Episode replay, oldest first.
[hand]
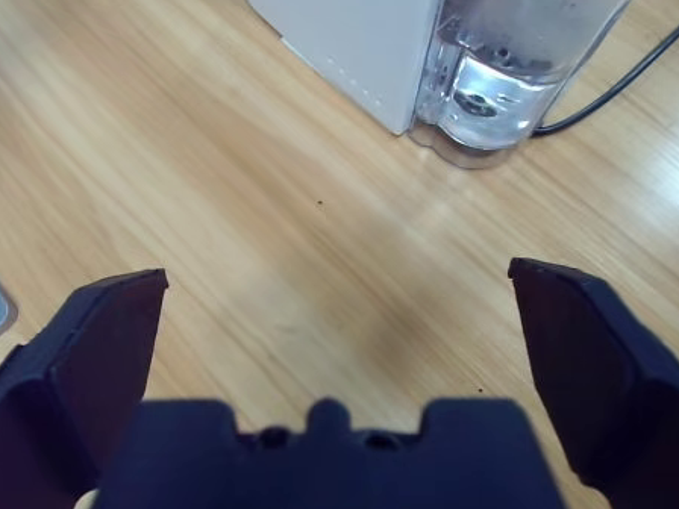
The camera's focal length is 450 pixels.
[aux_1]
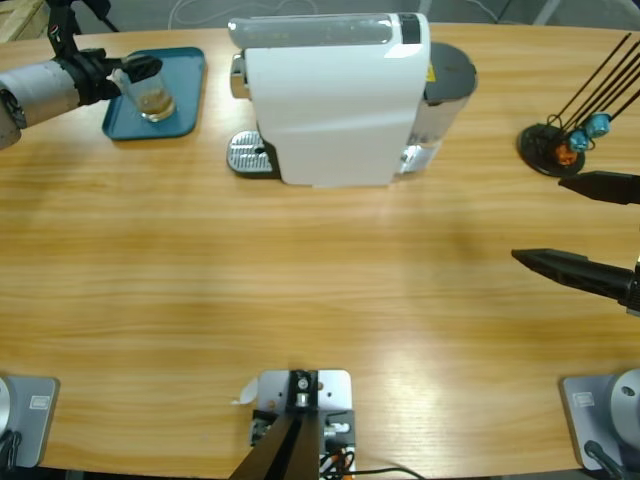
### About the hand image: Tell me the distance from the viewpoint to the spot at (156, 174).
322 mm

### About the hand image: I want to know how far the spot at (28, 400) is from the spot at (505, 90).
259 mm

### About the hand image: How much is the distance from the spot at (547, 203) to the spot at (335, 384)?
188 mm

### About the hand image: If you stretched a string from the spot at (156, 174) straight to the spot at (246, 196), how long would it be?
67 mm

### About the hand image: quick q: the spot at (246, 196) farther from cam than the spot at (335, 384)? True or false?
true

